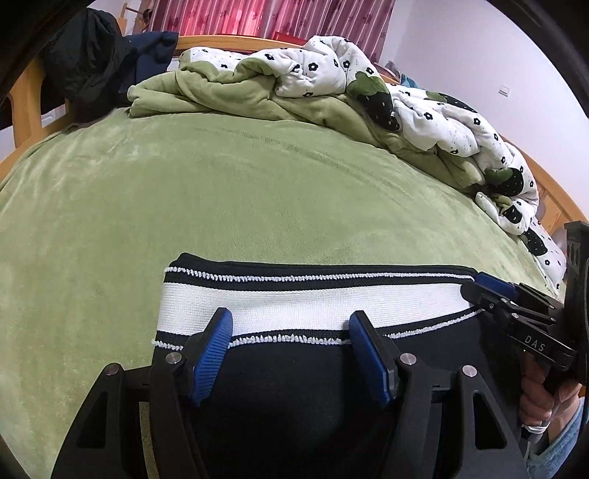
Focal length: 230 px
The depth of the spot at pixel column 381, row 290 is 149 mm.
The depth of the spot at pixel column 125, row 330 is 116 mm.
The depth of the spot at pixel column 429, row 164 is 560 mm.
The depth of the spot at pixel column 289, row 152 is 367 mm.
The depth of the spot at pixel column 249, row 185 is 265 mm.
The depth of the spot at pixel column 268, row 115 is 490 mm.
